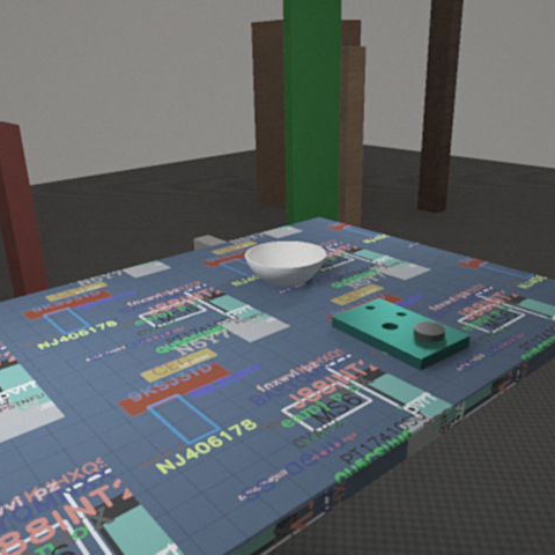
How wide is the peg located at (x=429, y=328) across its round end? Around 40 millimeters.
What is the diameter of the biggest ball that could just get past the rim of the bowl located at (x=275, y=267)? Around 135 millimeters.
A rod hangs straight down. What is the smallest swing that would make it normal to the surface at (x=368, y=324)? Around 0°.
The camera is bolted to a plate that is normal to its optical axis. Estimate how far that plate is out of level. Around 69°.
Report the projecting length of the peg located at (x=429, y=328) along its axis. Around 10 millimeters.
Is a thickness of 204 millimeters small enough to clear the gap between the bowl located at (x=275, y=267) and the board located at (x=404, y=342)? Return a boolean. False
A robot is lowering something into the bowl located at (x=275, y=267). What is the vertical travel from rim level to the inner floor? Around 40 millimeters.
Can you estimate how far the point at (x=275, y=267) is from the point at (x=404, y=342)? Around 271 millimeters.
